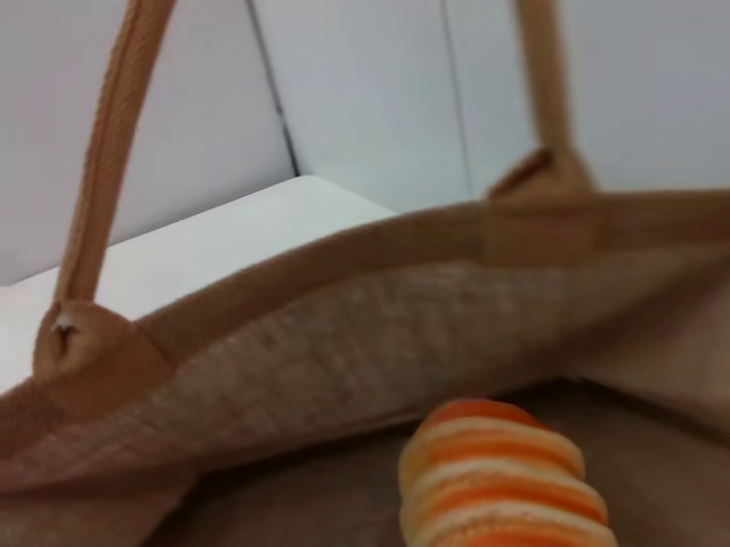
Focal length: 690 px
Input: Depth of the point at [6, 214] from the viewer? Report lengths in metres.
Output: 0.794 m.
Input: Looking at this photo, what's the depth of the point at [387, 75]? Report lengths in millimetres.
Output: 643 mm.
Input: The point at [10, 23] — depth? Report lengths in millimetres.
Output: 726 mm.
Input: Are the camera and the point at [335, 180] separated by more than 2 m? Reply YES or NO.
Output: NO.
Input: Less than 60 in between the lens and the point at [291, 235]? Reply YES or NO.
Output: YES.
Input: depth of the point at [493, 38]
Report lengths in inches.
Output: 19.4 in.
